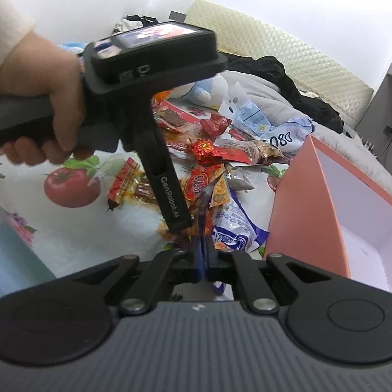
Operator: Work out how far the flowered bed cover near <75, 229> is from the camera's viewpoint.
Robot: 19.0cm.
Operator: Estimate how far the flowered bed cover near <75, 229> lies from the spot at pixel <295, 103> in the physical scene.
Robot: 86.1cm.
Operator: Between the spot at pixel <92, 253> and the spot at pixel <65, 337>, what's closest to the camera?
Robot: The spot at pixel <65, 337>.
Operator: Work out how much farther the spot at pixel <115, 27> lies from the camera than the spot at pixel <295, 103> does.
Robot: 65.3cm.
Operator: What is the distance between the camera and the spot at pixel <121, 193>?
Robot: 24.1cm.
Operator: Determine whether the spot at pixel <153, 145> is located at a distance greater than 30cm from the camera. True or false?
Robot: False.
Operator: If I'm looking through this camera, how far away is the spot at pixel <82, 138>?
Robot: 14.4cm.
